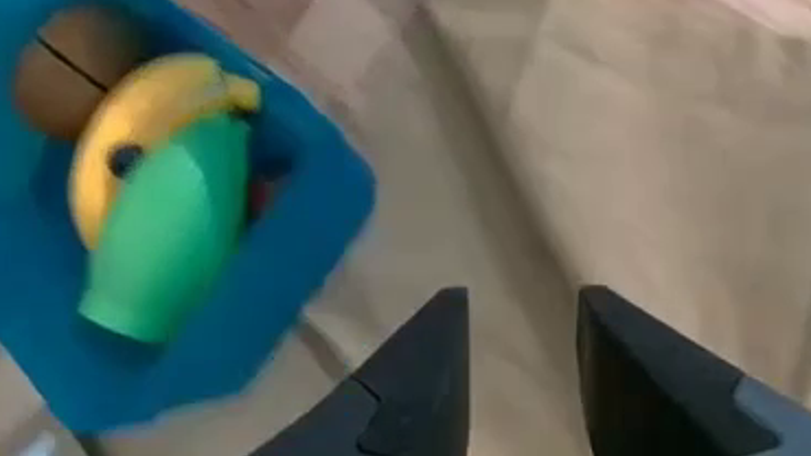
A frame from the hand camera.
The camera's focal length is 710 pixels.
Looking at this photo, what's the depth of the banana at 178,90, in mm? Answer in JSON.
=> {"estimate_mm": 286}
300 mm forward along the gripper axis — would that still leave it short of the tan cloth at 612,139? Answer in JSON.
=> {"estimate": false}
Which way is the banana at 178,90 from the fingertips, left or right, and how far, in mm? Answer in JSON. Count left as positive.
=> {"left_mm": 126}
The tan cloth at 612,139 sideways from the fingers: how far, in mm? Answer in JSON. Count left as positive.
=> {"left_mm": -42}
